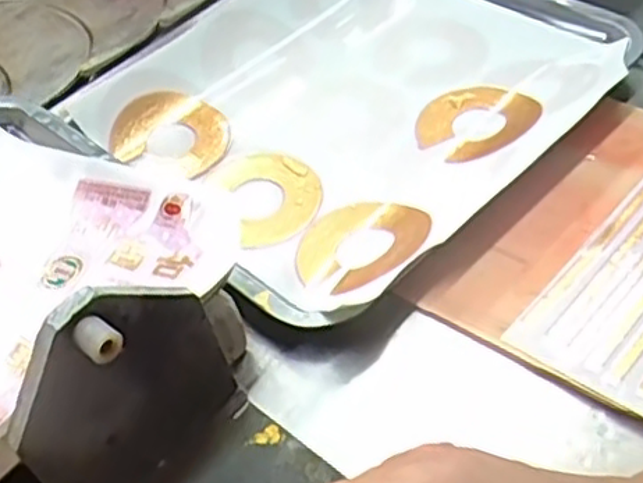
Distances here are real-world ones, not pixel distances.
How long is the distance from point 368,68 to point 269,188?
14.7 cm

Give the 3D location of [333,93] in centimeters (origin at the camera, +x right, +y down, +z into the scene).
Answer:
(0.9, -10.9, 59.7)

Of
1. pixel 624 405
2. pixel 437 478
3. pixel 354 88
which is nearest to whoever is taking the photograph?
pixel 437 478

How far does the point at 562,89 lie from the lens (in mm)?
559

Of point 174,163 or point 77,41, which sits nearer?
point 174,163

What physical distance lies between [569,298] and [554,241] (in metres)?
0.051

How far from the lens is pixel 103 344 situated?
1.063ft

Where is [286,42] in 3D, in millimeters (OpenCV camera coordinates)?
(-29, -161, 656)

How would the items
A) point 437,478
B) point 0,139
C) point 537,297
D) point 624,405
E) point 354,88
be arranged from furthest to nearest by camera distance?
point 354,88 > point 0,139 > point 537,297 > point 624,405 > point 437,478

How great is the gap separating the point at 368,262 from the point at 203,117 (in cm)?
20.0

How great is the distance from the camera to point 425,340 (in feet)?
1.517

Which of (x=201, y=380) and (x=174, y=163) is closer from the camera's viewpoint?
(x=201, y=380)

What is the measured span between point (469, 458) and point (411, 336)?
258 mm

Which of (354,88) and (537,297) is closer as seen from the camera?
(537,297)

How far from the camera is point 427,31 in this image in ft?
2.118

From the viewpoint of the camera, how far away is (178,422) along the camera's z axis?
0.402 meters

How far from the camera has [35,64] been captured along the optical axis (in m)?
0.642

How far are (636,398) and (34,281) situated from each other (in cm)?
32.2

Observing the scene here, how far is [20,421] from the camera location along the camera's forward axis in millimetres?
331

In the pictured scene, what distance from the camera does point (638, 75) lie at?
56.3 centimetres

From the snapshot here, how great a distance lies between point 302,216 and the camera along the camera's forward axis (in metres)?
0.512

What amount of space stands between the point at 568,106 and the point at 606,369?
0.200m

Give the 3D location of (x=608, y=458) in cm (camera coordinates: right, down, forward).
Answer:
(13.8, 10.4, 39.1)
